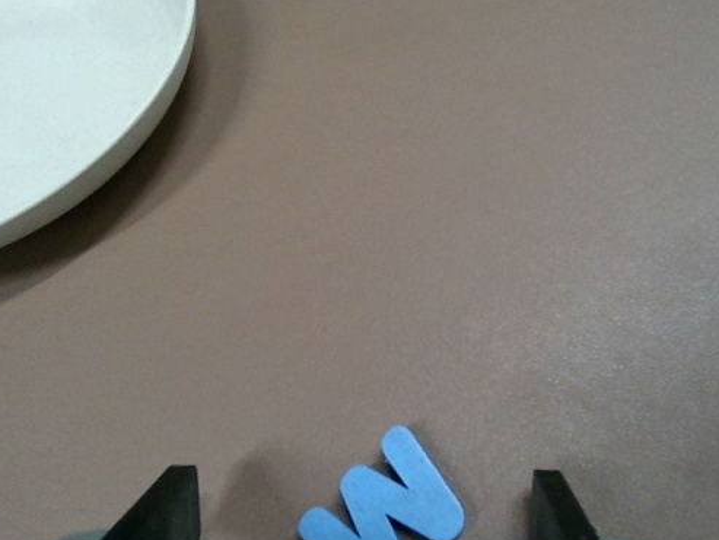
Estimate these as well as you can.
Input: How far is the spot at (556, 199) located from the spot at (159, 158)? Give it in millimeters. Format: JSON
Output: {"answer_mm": 148}
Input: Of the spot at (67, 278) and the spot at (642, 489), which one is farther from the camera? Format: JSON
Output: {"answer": "spot at (67, 278)"}
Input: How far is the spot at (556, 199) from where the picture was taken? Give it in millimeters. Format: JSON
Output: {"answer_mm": 185}
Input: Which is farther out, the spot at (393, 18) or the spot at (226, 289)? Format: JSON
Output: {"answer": "spot at (393, 18)"}
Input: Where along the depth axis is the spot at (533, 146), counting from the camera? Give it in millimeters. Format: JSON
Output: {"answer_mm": 197}
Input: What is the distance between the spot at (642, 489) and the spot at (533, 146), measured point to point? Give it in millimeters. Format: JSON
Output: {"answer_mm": 116}
